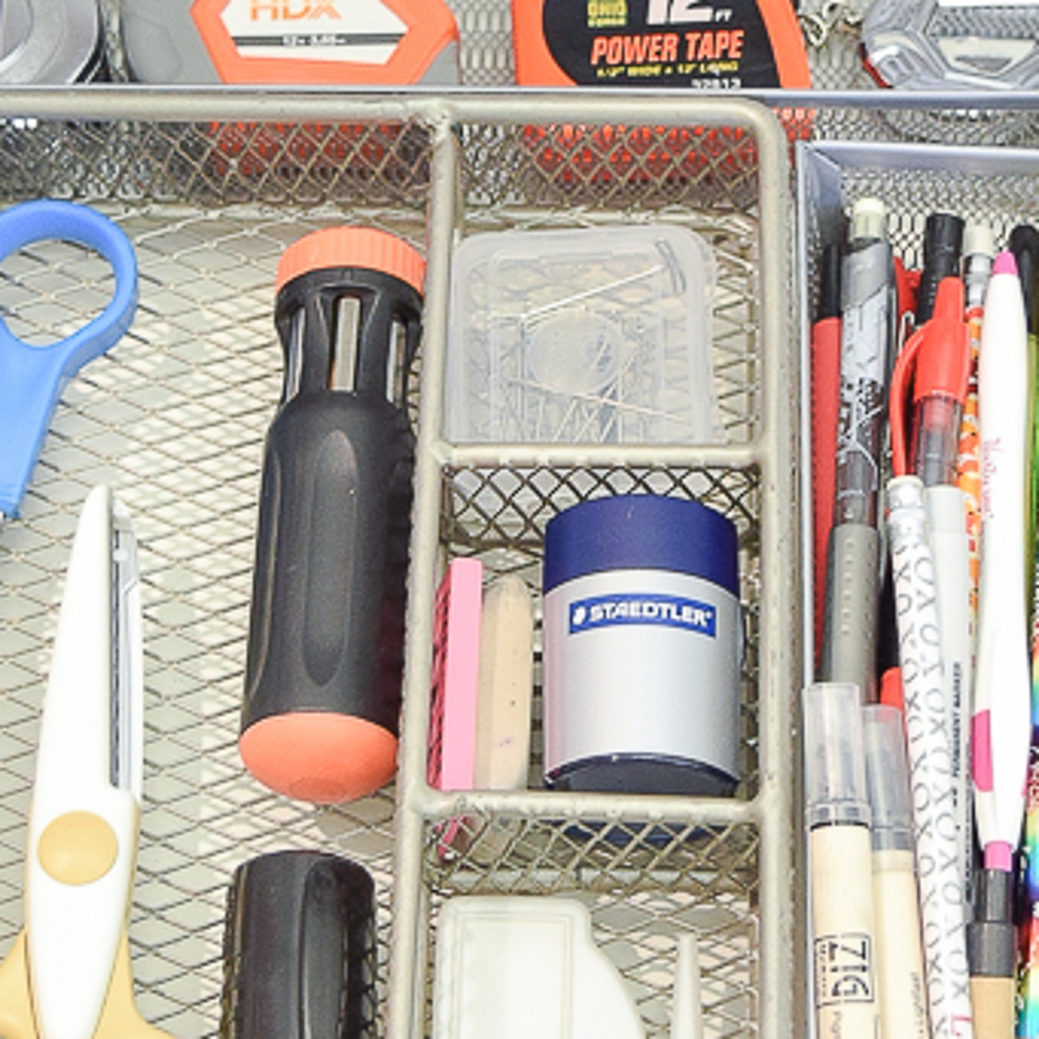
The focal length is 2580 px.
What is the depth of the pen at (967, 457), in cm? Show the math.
Edge pixels: (998, 226), (974, 615)
True size parallel to the image plane ≈ 10.7 cm
Apparent size = √((998 - 974)² + (615 - 226)²) = 390 px
Depth = focal length × true size / apparent size = 2580 × 10.7 / 390 = 70.8 cm
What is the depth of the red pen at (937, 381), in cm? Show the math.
Edge pixels: (943, 278), (939, 486)
True size parallel to the image plane ≈ 5.6 cm
Apparent size = √((943 - 939)² + (486 - 278)²) = 208 px
Depth = focal length × true size / apparent size = 2580 × 5.6 / 208 = 69.5 cm
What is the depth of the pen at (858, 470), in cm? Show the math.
Edge pixels: (873, 200), (845, 684)
True size parallel to the image plane ≈ 12.9 cm
Apparent size = √((873 - 845)² + (684 - 200)²) = 485 px
Depth = focal length × true size / apparent size = 2580 × 12.9 / 485 = 68.6 cm
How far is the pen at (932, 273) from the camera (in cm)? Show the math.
Edge pixels: (934, 212), (922, 325)
True size parallel to the image plane ≈ 3.2 cm
Apparent size = √((934 - 922)² + (325 - 212)²) = 114 px
Depth = focal length × true size / apparent size = 2580 × 3.2 / 114 = 72.4 cm
